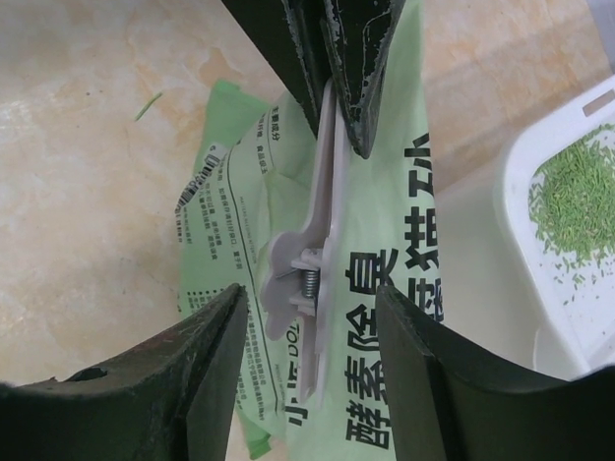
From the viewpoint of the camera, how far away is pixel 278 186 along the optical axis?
0.20 meters

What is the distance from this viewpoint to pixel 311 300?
0.16 metres

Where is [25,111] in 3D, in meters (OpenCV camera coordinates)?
(-0.177, -0.075, 0.273)

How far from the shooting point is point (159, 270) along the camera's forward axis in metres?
0.29

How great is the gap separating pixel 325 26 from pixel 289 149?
8.9 cm

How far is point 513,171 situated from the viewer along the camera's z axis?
0.720 feet

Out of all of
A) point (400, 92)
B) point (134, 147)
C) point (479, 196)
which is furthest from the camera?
point (134, 147)

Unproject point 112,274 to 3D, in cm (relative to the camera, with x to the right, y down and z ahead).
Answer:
(-12.7, 2.9, 28.2)

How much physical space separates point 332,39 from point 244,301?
0.09 m

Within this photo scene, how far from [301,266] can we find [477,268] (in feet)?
0.57

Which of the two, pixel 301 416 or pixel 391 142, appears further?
pixel 301 416

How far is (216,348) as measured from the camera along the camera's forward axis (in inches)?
4.05

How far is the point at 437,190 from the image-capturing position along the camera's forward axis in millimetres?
383

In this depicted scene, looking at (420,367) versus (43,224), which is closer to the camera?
(420,367)

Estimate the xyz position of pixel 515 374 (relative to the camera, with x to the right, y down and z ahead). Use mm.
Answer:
(35, 25, 70)

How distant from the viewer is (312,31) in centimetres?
12.2

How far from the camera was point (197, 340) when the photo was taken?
0.308ft

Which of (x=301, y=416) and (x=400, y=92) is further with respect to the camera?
(x=301, y=416)

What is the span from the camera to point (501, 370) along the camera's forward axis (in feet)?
0.24

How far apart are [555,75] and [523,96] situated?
0.06m

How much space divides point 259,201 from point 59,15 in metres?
0.20

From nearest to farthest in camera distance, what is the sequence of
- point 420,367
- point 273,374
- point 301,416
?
point 420,367
point 301,416
point 273,374

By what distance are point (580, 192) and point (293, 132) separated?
38.3 centimetres
